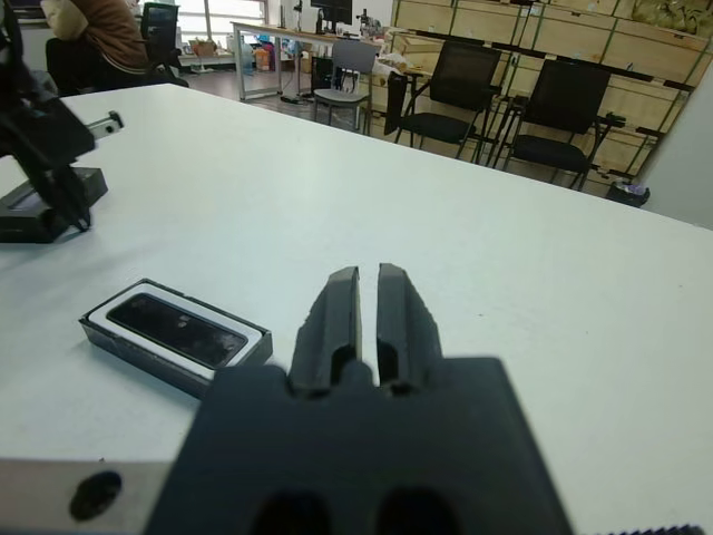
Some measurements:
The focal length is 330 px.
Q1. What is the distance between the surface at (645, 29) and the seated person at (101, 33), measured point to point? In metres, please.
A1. 3.133

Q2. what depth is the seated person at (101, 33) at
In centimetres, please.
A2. 178.7

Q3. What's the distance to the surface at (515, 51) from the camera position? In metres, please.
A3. 2.209

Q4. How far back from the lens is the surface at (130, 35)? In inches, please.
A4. 74.6

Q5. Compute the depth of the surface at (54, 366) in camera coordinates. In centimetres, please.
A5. 19.4

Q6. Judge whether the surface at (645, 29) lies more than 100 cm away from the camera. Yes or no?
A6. yes

